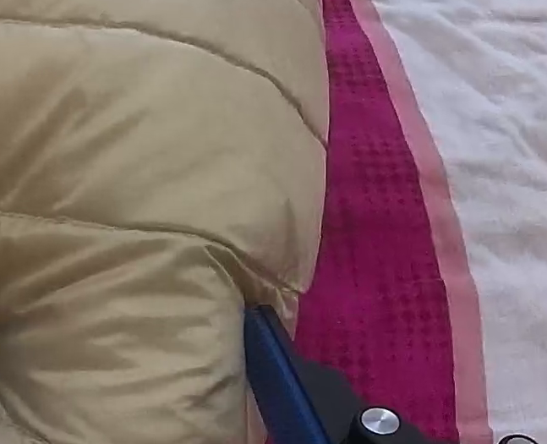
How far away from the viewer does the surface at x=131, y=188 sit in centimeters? 10.2
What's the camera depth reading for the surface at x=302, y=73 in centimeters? 13.6
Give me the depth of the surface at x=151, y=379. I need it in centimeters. 9.5
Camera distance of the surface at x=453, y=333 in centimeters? 17.7
